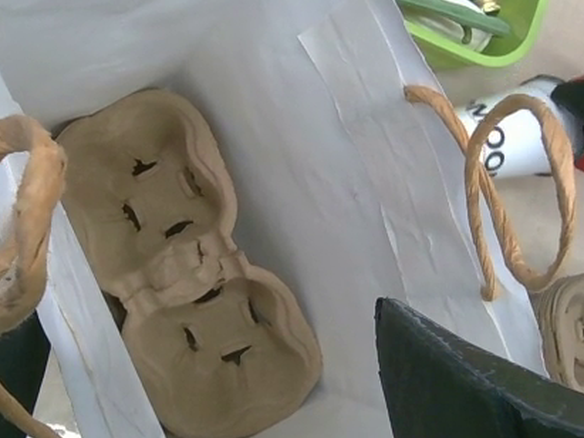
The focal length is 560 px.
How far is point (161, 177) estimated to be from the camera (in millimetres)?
343

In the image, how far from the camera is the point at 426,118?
19.2cm

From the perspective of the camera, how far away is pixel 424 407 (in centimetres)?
11.2

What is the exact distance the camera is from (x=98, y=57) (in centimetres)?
23.5

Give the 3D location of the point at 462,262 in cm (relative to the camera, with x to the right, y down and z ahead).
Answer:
(6.0, 1.5, 20.3)

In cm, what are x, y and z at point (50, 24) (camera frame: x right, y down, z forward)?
(-7.9, -6.3, 17.3)

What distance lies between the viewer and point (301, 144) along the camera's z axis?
0.255 metres

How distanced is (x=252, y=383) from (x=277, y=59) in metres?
0.196

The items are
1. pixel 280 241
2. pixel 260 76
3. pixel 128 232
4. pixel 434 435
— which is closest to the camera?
pixel 434 435

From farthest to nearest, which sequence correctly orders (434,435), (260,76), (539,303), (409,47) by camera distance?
(539,303)
(260,76)
(409,47)
(434,435)

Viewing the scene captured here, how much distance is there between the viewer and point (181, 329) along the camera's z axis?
34.0cm

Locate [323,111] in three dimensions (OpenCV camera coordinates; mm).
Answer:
(13, -45, 232)

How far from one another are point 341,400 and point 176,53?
0.674ft

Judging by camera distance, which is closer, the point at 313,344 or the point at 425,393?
the point at 425,393

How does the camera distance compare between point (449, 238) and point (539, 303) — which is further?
point (539, 303)

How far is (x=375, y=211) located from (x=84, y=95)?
0.159m

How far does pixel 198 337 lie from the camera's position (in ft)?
1.138

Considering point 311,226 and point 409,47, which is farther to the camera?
point 311,226

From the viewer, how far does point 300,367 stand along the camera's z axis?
325 mm

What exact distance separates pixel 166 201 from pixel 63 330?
0.215 m

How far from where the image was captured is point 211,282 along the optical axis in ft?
0.980

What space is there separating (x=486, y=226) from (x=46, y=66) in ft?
0.570

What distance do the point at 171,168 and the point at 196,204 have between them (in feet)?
0.095
